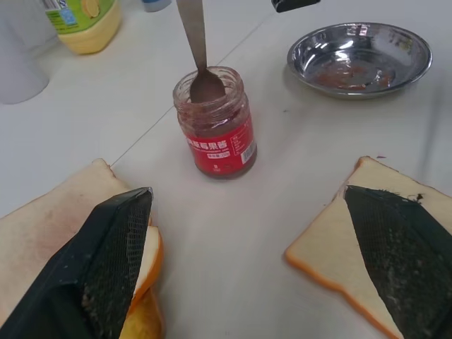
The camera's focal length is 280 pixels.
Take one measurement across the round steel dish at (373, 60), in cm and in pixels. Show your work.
True size ≈ 14.0 cm
Edge pixels: (287, 60), (431, 60)
Size in the image = 431 − 287 = 144 px
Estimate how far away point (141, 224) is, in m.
0.092
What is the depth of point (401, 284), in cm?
7.1
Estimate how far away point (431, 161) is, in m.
0.222
